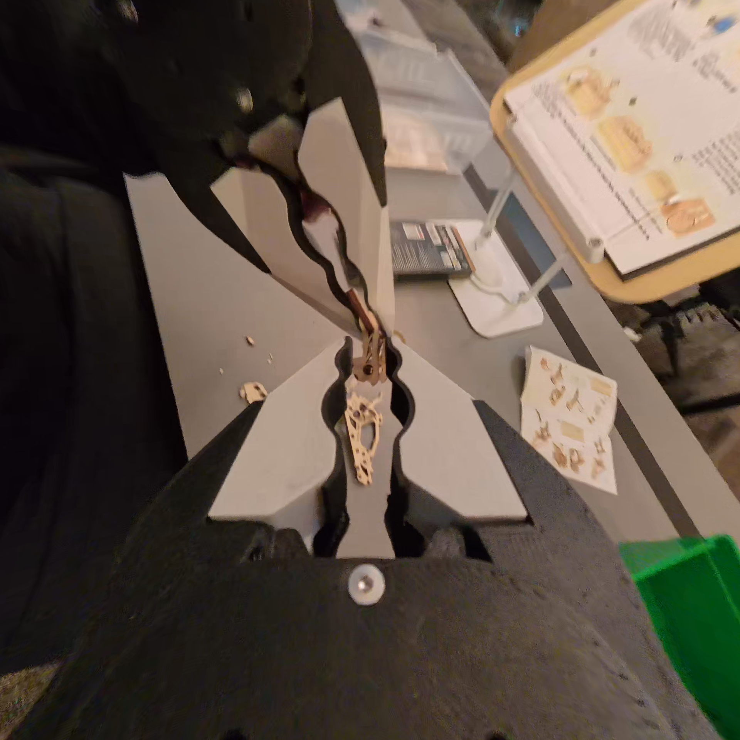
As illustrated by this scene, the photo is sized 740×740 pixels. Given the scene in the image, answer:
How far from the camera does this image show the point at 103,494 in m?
0.26

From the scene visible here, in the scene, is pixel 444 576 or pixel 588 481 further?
pixel 588 481

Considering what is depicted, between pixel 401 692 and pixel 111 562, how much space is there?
326 millimetres

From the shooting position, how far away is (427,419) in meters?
0.09

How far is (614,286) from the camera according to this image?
1.093 ft

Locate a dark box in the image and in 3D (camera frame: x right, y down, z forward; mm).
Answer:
(430, 248), at (91, -182, 464)

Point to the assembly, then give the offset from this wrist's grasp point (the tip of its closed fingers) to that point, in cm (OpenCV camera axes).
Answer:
(370, 360), offset (0.0, 1.0, -0.4)

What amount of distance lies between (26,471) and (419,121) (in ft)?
2.04

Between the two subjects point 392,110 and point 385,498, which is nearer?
point 385,498

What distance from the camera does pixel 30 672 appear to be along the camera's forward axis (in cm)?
62.5

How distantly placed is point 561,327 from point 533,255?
0.16 metres

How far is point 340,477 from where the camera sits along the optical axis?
0.07 metres

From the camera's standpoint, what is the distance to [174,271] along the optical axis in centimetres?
34.4

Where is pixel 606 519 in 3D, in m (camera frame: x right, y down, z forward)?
(0.315, 0.199, 0.413)

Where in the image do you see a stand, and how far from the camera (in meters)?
(552, 187), 0.348 meters

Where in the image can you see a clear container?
[416,100]

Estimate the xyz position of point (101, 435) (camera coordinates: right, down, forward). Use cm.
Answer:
(-23.0, 5.6, 26.6)

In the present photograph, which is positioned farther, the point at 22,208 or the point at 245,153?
the point at 22,208

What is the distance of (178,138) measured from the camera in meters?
0.12

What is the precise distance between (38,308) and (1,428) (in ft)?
0.33

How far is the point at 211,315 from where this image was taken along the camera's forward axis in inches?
13.31
